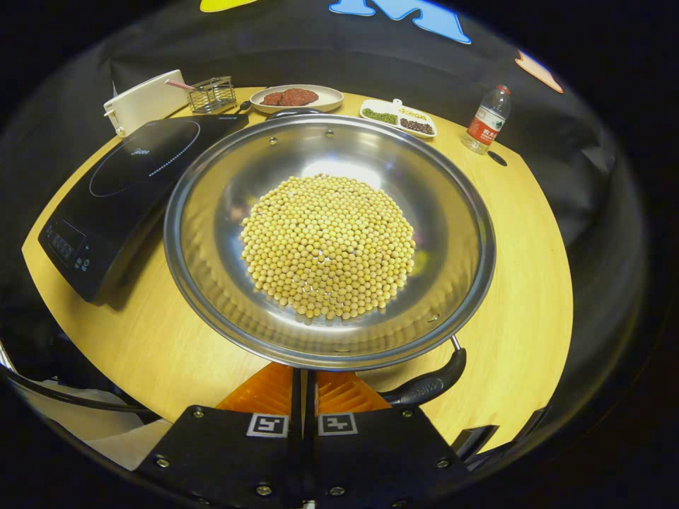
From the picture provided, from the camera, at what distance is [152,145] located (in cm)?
21.0

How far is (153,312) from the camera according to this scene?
0.158 meters

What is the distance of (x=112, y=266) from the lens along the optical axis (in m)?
0.125

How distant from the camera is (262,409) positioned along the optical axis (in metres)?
0.070

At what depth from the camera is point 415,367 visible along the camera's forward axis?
16.8 centimetres

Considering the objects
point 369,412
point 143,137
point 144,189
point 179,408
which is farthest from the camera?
point 143,137

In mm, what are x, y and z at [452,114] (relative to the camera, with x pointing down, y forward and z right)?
(-413, 439, 321)

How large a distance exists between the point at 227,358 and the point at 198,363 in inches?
1.13

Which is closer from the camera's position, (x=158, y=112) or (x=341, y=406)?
(x=341, y=406)

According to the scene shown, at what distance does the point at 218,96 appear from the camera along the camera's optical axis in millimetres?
341

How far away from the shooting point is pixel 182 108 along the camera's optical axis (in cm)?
38.5

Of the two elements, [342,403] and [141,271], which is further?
[141,271]

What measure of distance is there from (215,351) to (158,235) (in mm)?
163

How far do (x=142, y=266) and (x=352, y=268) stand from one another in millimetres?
219

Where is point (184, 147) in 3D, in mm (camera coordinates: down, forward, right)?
(-160, 209, -189)

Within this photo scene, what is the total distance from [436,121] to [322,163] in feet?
1.433

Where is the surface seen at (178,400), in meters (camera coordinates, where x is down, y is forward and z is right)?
(0.148, 0.121, -0.134)

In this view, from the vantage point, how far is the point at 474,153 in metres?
0.377

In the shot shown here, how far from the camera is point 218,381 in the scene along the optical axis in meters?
0.142

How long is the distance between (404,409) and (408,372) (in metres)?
0.115

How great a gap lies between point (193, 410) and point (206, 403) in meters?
0.120

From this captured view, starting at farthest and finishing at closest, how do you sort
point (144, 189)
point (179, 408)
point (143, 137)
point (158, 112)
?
point (158, 112) → point (143, 137) → point (144, 189) → point (179, 408)

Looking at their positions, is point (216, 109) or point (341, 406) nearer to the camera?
point (341, 406)
